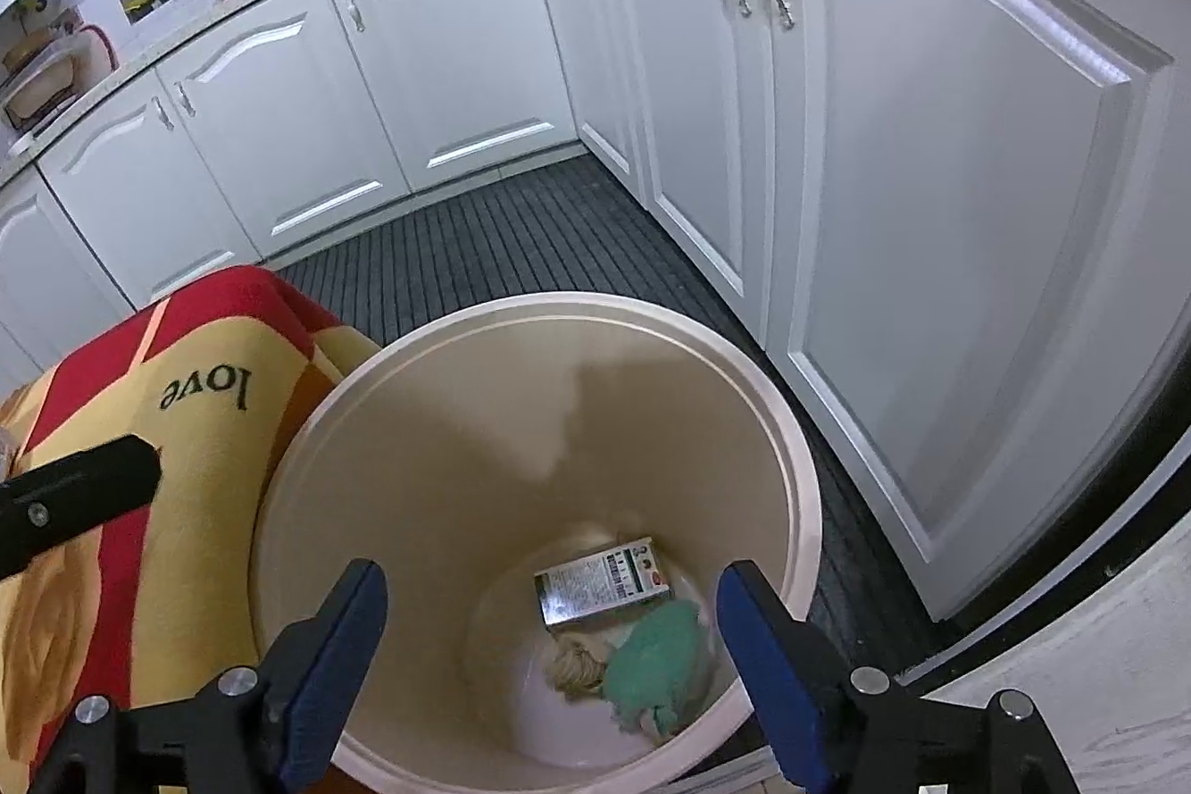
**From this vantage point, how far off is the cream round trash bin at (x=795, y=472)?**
20.9 cm.

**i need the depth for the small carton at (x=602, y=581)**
43.4 cm.

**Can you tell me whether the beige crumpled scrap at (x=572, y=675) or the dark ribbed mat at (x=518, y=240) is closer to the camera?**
The beige crumpled scrap.

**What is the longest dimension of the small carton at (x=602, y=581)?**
10.2 cm.

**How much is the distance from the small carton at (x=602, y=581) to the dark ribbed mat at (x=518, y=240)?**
91.7 cm.

